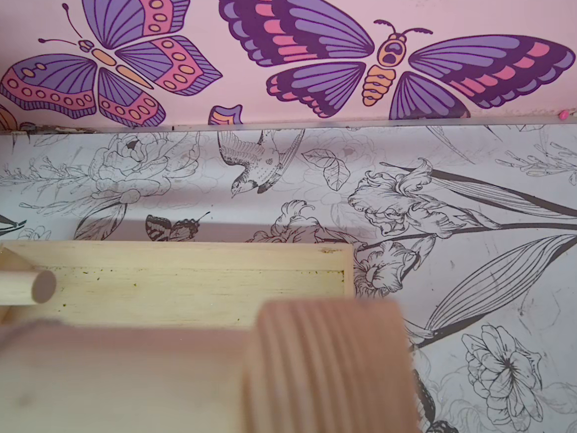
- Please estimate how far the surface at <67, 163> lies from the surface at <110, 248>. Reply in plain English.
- They're about 18.1 centimetres apart.
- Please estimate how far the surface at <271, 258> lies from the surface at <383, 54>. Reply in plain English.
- They're about 23.8 centimetres apart.
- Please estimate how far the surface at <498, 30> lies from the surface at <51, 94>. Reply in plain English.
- They're about 54.8 centimetres apart.
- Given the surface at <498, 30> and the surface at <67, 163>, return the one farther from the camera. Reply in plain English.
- the surface at <67, 163>
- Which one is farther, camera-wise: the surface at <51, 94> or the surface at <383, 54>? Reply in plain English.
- The surface at <51, 94> is further away.
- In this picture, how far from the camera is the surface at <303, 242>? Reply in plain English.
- About 32.8 centimetres from the camera.
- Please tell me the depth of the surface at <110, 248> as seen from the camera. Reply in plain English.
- About 33.0 centimetres.
